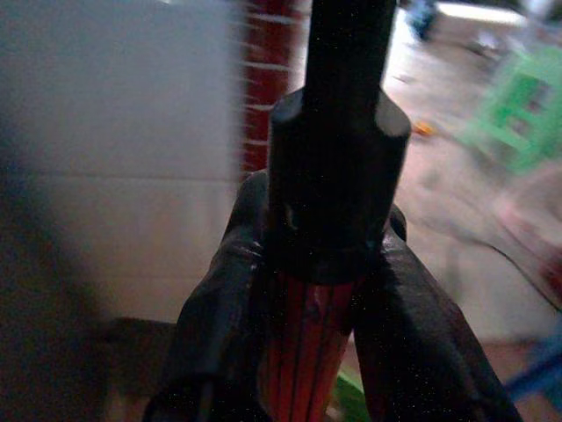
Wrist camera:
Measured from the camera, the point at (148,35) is 365mm away.
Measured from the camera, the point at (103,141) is 454mm away.
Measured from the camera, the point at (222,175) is 499mm away.
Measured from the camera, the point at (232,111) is 426mm away.
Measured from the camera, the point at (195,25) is 358mm away.
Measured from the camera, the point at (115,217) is 554mm away.
